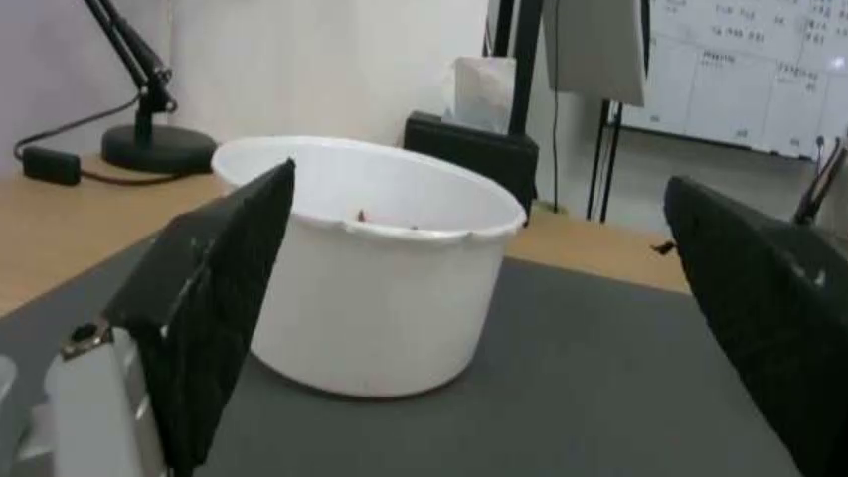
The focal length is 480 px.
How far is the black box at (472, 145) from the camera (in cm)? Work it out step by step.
True span: about 20.4 cm
Edge pixels: (411, 113), (533, 178)
Span in pixels = sqrt((533 - 411)^2 + (178 - 113)^2) = 138 px
Distance = focal length * true span / span in pixels = 480 * 20.4 / 138 = 71.0 cm
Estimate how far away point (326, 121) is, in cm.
84.2
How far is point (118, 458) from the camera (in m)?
0.061
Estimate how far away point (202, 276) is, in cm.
8.7
